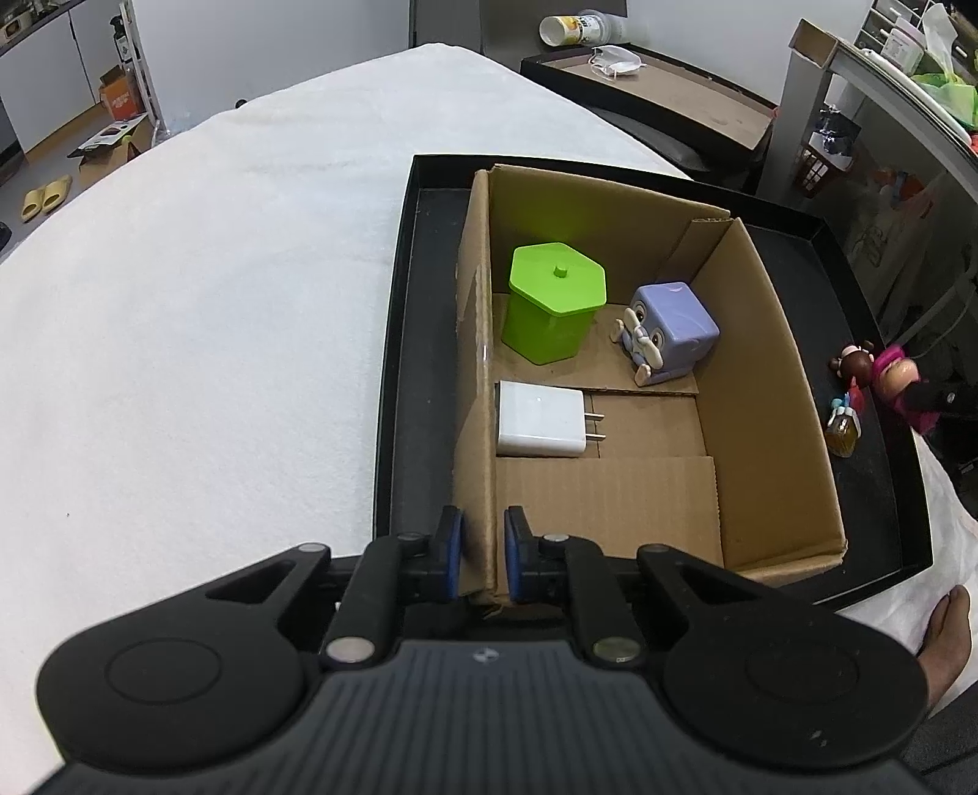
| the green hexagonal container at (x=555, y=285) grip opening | 46 mm. |
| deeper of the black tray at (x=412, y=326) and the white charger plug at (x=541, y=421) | The black tray. |
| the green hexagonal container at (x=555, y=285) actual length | 71 mm. |
